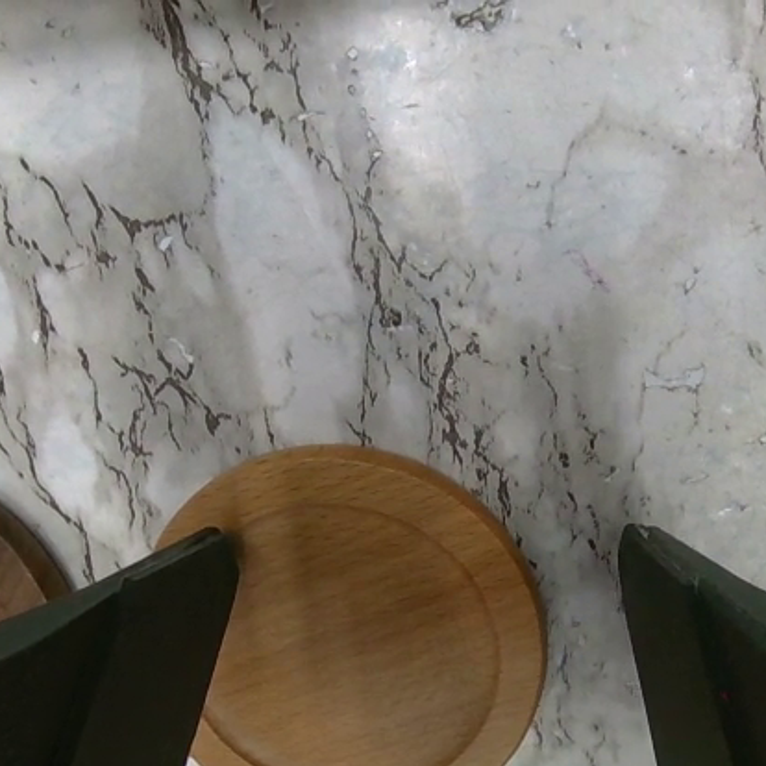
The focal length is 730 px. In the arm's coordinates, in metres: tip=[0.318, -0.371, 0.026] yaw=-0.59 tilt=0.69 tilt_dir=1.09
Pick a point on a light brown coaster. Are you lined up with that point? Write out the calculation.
Light brown coaster: at (376, 685)
Where the gripper would land if lowered straight down: (425, 543)
Error right in the picture ≈ -0.012 m
Error up in the picture ≈ -0.033 m
Picture right, in the arm's axes = (cos(yaw), sin(yaw)) = (cos(-0.59), sin(-0.59)) = (0.831, -0.556)
Picture up, in the arm's axes = (-sin(yaw), cos(yaw)) = (0.556, 0.831)
Move = error right · picture right + error up · picture up = -0.012 · (0.831, -0.556) + (-0.033) · (0.556, 0.831) = (-0.028, -0.021) m
New position = tip + move = (0.318, -0.371) + (-0.028, -0.021) = (0.290, -0.392) m
Distance to move = √((-0.028)² + (-0.021)²) = 0.035 m
Lined up (within 0.02 m)? 0.035 ≥ 0.02, so no
